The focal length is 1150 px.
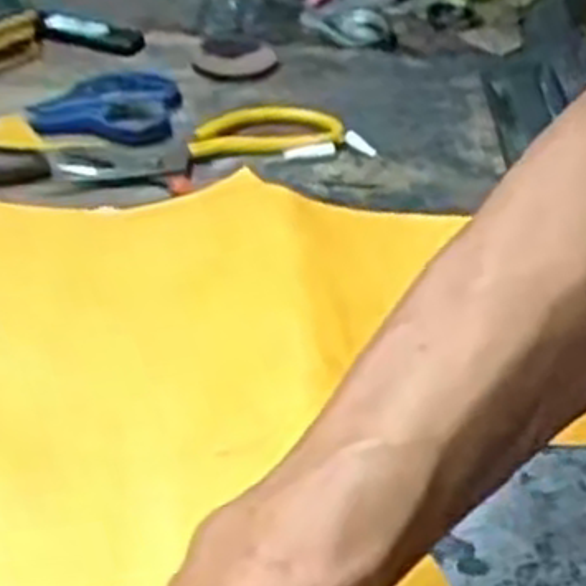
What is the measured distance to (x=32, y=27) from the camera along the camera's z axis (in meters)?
0.811

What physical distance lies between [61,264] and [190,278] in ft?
0.201

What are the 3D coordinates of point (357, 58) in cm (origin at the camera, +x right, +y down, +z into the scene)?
(4.8, -16.7, 85.3)

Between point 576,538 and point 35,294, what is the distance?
0.272 meters

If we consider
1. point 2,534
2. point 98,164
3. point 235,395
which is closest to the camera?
point 2,534

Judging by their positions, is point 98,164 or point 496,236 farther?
point 98,164

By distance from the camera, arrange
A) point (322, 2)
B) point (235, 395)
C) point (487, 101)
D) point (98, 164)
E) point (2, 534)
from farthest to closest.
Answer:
point (322, 2)
point (487, 101)
point (98, 164)
point (235, 395)
point (2, 534)

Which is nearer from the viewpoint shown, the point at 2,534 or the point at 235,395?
the point at 2,534

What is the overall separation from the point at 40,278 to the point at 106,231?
4.8 centimetres

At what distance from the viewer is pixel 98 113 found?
2.465 feet

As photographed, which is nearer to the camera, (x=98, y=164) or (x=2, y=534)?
(x=2, y=534)

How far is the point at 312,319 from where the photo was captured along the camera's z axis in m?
0.559

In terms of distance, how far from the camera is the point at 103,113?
0.751 metres

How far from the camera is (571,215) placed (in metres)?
0.338

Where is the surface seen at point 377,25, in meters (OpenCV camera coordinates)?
(0.066, -0.202, 0.906)

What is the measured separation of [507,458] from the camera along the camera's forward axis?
333 millimetres

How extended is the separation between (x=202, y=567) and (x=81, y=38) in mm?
585

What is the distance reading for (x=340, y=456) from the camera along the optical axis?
1.019 feet

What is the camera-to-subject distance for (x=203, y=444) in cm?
49.5

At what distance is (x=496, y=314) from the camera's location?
1.082 ft

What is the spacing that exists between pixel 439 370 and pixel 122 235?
0.984 feet

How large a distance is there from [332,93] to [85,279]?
0.971 feet

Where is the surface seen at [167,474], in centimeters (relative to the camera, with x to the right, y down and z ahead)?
(-5.3, 7.7, 48.6)
